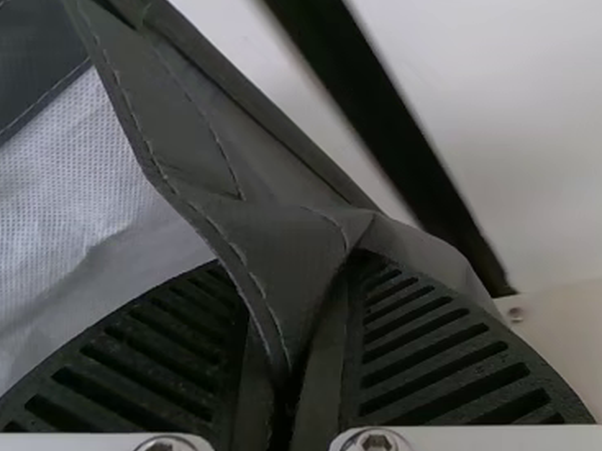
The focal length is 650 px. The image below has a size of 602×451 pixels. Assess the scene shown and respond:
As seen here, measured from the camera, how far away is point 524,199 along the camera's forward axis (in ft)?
1.336

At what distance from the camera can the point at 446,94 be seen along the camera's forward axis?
343 mm

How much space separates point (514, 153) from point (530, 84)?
0.054m

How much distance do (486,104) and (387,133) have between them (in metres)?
0.058

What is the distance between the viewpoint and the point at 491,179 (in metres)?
0.396

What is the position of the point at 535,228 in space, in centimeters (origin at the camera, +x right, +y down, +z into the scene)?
(16.1, 0.2, 43.2)

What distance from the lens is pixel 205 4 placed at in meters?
0.313

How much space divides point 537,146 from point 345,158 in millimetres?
114

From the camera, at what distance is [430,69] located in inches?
13.02

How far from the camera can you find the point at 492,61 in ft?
1.052

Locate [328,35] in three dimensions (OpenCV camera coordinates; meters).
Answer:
(0.014, -0.094, 0.318)

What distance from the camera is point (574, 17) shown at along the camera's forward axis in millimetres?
294

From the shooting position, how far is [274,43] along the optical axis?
12.85 inches

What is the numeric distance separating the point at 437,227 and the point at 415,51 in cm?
15.0

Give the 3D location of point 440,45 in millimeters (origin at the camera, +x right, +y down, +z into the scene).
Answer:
(70, -90, 317)

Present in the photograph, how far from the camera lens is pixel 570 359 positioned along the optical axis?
0.459 metres

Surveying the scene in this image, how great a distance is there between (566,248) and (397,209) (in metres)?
0.129

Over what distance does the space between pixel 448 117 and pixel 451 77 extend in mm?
29
